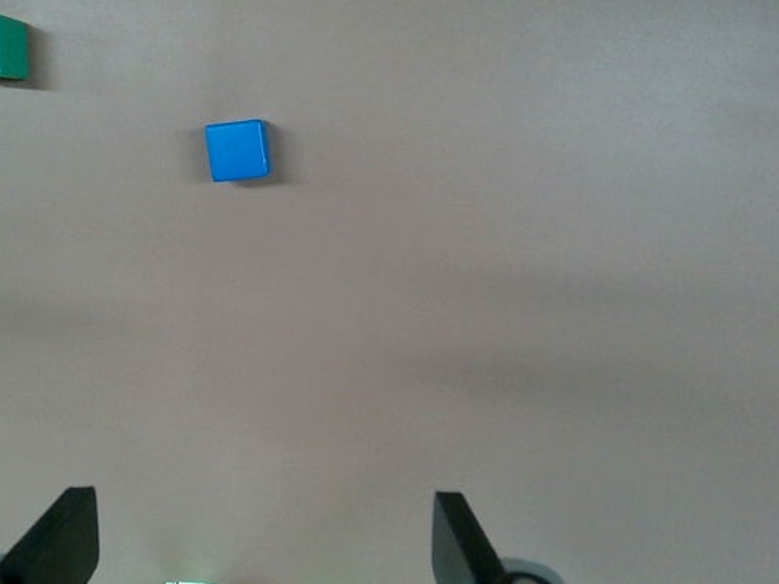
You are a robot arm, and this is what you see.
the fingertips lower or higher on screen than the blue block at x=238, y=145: lower
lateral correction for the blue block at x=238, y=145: left
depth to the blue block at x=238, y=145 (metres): 0.50
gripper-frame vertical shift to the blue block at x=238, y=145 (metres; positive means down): -0.15
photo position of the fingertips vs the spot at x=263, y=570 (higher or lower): higher
